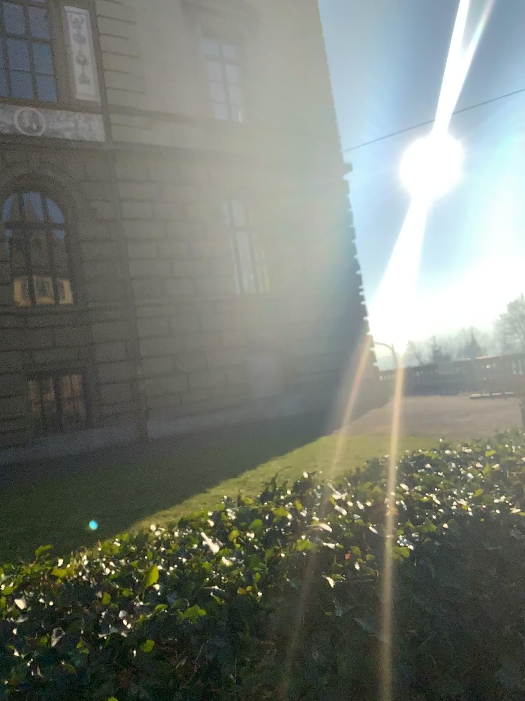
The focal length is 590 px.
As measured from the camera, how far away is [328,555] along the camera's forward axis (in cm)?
151

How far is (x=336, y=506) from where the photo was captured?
1.82 m

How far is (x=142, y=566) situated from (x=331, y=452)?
1249 millimetres

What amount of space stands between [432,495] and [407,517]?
18 centimetres

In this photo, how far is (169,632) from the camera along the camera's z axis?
48.3 inches

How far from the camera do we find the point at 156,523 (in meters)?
1.78

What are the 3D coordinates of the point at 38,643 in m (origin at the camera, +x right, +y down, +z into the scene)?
(-0.44, 0.59, 1.15)

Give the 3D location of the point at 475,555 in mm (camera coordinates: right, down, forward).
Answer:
(583, 578, 1595)

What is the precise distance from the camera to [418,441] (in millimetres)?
2496

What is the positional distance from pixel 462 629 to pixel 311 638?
0.41m

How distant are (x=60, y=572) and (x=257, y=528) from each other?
1.72 ft

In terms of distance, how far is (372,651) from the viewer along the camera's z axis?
1.31 metres

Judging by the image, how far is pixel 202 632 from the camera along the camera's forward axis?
1253mm

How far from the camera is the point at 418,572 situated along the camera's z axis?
1.49m

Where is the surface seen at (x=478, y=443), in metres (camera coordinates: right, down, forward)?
(0.87, 0.40, 2.35)

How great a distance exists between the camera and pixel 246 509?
182 centimetres
